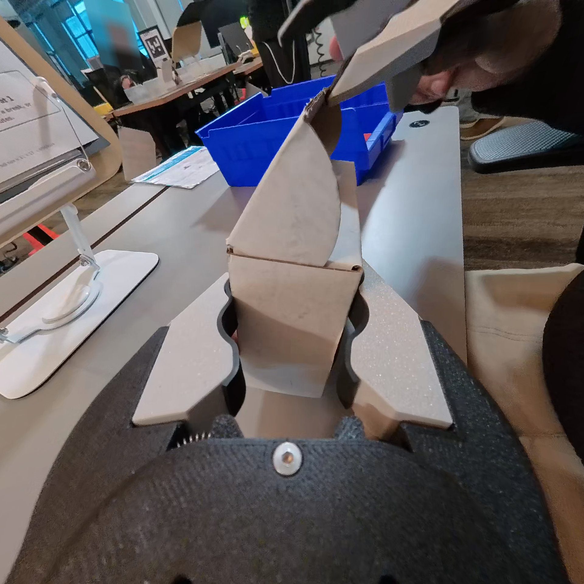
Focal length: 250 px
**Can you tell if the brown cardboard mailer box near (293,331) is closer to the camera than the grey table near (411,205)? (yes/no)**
yes

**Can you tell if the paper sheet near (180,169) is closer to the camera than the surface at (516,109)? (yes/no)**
no

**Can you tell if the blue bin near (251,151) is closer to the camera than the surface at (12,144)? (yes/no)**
no

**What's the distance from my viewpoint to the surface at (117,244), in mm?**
441 mm

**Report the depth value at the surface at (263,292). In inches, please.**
4.1 in

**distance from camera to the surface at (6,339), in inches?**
11.8 in

